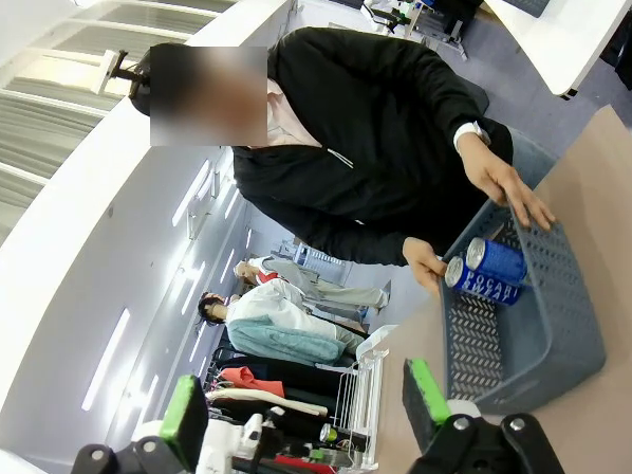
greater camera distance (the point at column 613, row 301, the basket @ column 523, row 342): basket @ column 523, row 342
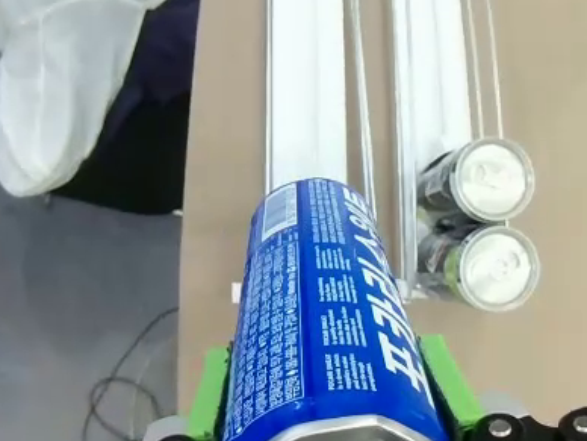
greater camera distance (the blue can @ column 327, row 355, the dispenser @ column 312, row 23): dispenser
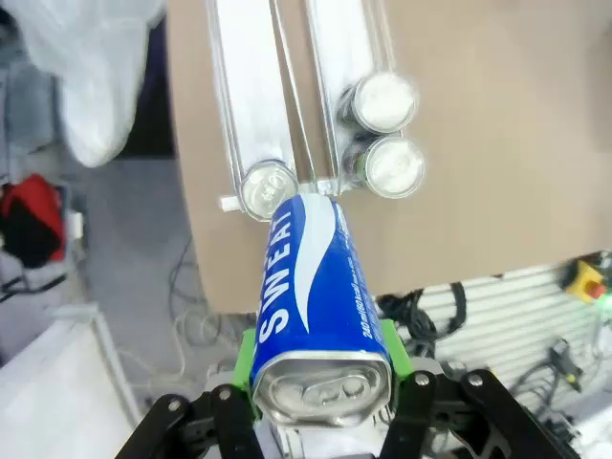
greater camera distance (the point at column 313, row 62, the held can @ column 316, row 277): point at column 313, row 62
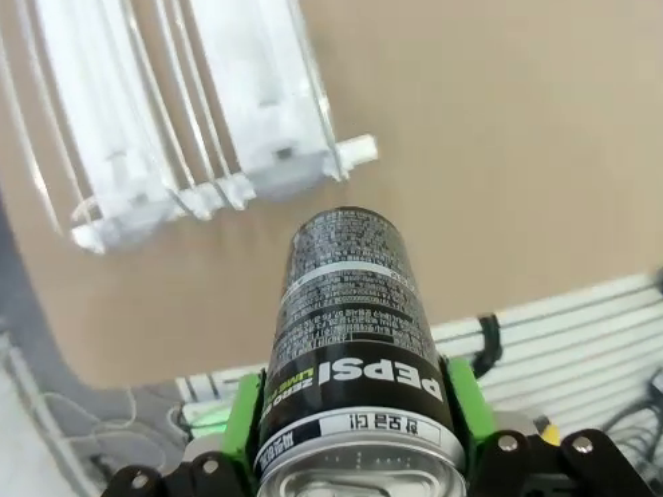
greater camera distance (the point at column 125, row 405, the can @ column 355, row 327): point at column 125, row 405
